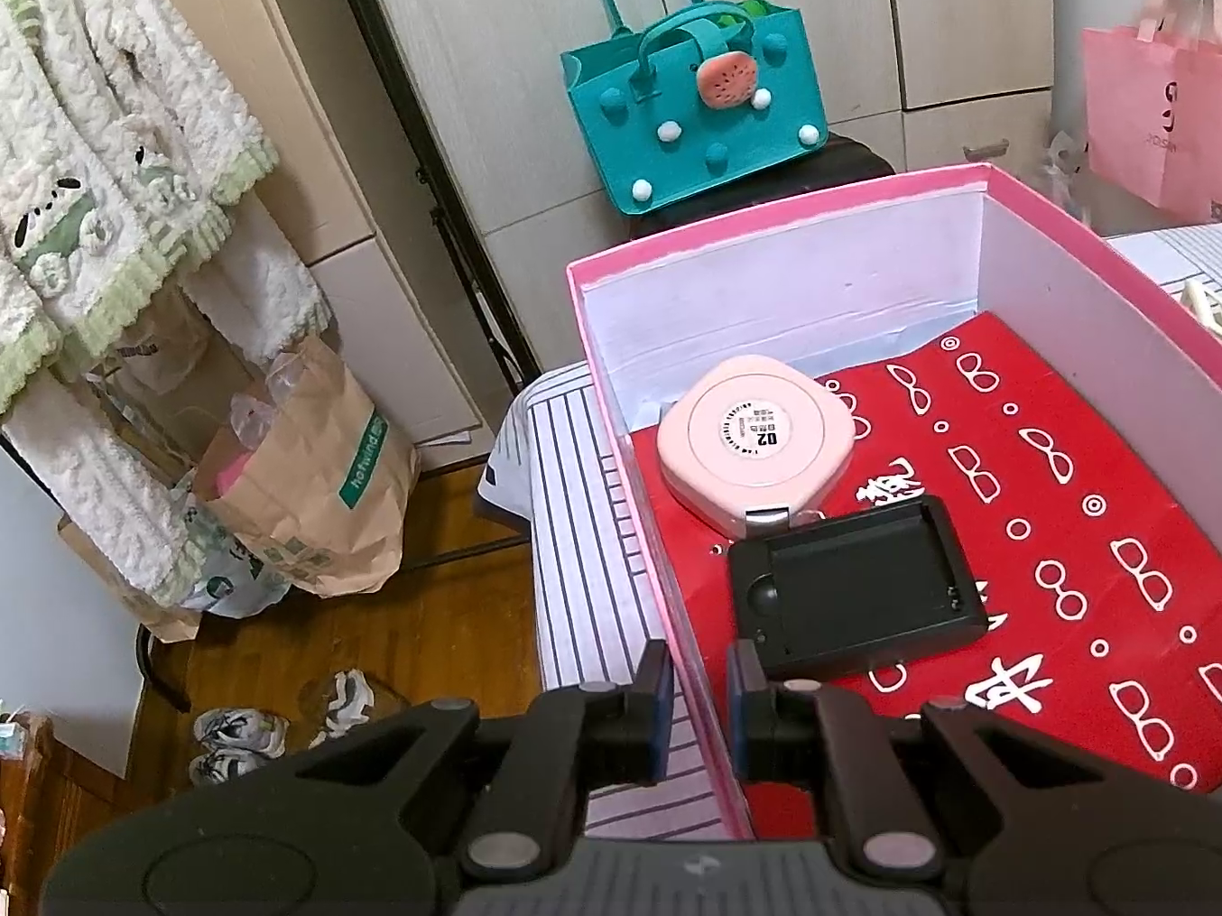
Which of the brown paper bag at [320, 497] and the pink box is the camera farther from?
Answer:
brown paper bag
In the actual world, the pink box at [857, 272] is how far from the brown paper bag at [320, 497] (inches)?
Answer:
33.8
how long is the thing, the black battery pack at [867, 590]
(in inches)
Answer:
3.6
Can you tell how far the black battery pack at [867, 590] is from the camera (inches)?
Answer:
9.9
